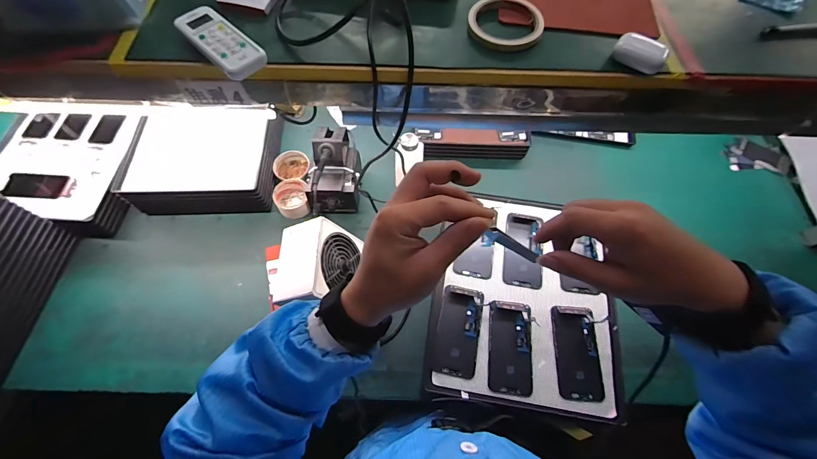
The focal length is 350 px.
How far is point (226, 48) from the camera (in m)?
0.402
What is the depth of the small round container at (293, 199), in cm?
85.7
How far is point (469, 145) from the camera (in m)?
0.890
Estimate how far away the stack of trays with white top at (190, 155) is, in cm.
86.1
